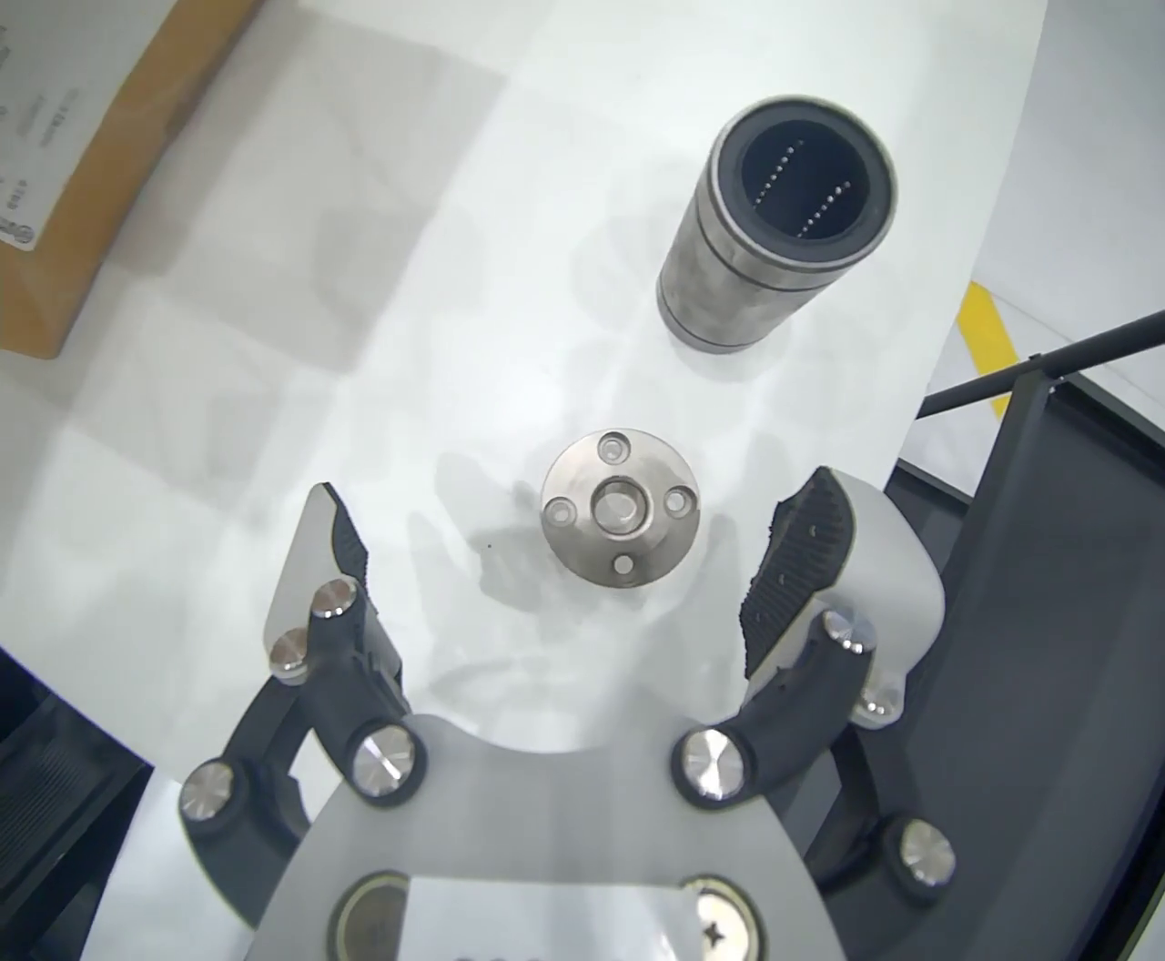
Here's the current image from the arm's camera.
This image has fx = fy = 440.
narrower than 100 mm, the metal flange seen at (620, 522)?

Yes.

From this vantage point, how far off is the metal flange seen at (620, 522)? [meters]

0.157 m.

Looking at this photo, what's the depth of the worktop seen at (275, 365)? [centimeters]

18.3 cm.

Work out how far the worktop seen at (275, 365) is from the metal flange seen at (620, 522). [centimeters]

15.8 cm.

